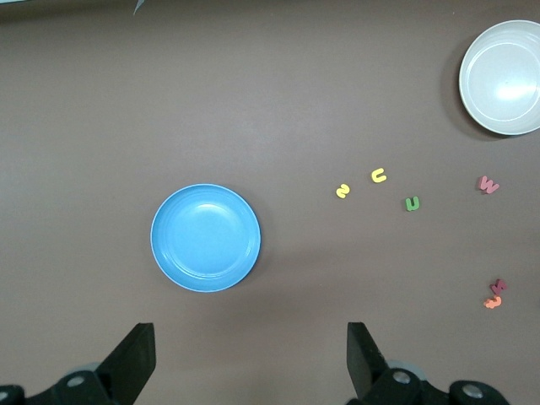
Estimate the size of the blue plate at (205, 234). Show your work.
Real span ~ 19.8 cm
Edge pixels: (150, 237), (260, 237)
Span in pixels = 260 - 150 = 110 px
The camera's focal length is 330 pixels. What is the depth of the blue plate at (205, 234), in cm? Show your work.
Distance from the camera = focal length * real span / span in pixels = 330 * 19.8 / 110 = 59.4 cm
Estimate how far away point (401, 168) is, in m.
0.607
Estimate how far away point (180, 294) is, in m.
0.622
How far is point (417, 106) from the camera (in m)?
0.599
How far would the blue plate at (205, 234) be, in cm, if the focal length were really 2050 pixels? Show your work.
Distance from the camera = focal length * real span / span in pixels = 2050 * 19.8 / 110 = 369.0 cm
